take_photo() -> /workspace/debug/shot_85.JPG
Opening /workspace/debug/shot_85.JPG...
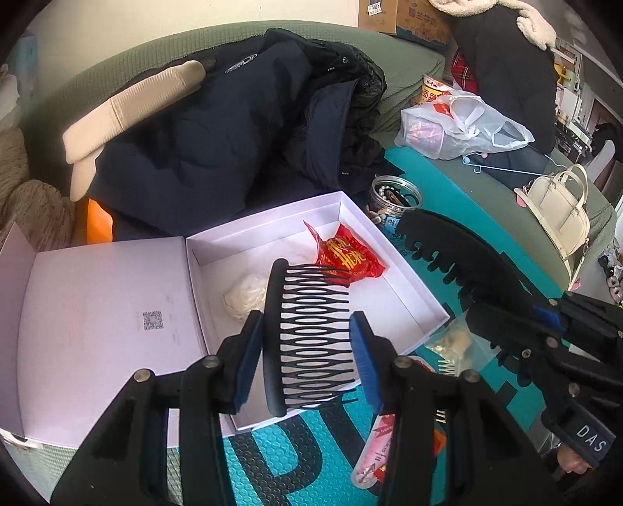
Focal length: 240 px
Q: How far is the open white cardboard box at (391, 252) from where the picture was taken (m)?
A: 0.304 m.
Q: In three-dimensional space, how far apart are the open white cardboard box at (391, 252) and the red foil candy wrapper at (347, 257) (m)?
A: 0.059 m.
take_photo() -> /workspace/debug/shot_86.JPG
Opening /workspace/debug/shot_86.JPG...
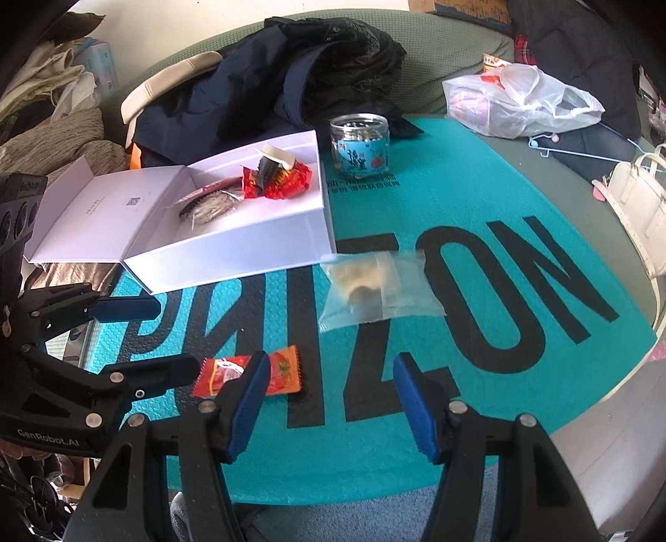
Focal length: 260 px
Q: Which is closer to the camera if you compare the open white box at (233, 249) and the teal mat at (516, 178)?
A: The open white box.
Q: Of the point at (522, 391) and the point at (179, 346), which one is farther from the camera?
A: The point at (179, 346).
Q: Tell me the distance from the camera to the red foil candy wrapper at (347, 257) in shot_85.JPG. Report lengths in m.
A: 0.315 m.
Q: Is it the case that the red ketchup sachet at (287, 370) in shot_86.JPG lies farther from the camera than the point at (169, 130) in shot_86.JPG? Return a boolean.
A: False
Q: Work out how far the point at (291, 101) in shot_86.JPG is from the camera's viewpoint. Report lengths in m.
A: 0.308 m.
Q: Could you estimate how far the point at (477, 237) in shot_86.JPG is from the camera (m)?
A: 0.241 m.
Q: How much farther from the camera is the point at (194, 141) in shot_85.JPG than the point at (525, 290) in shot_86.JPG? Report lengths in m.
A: 0.057 m.
